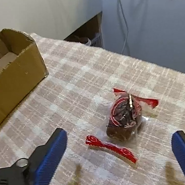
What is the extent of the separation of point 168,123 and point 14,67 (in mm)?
201

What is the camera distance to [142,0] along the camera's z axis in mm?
509

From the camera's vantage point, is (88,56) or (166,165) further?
(88,56)

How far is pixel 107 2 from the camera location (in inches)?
23.92

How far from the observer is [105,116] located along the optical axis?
0.600 feet

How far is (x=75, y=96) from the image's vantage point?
20.9 centimetres

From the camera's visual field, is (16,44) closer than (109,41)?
Yes

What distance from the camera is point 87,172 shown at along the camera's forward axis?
0.147 metres

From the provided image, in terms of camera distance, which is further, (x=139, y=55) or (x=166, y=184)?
(x=139, y=55)

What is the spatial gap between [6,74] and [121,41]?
64.4cm

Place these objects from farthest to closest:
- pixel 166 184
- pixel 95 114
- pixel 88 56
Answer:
pixel 88 56, pixel 95 114, pixel 166 184

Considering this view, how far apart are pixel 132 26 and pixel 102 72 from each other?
500mm

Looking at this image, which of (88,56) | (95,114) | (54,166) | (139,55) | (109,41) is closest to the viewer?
(54,166)

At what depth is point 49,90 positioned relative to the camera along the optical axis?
0.224 m

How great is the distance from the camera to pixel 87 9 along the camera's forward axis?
57.9 cm

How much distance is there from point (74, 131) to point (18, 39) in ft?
0.643

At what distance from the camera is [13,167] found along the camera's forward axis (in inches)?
2.78

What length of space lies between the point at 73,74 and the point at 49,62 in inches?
2.43

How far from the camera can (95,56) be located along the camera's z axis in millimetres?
248

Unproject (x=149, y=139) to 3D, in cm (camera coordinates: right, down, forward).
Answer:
(6.0, 5.1, 15.5)

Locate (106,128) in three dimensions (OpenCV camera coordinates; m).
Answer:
(0.015, 0.040, 0.173)

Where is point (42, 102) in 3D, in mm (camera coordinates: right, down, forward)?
(-70, 14, 213)

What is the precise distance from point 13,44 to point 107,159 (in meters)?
0.288
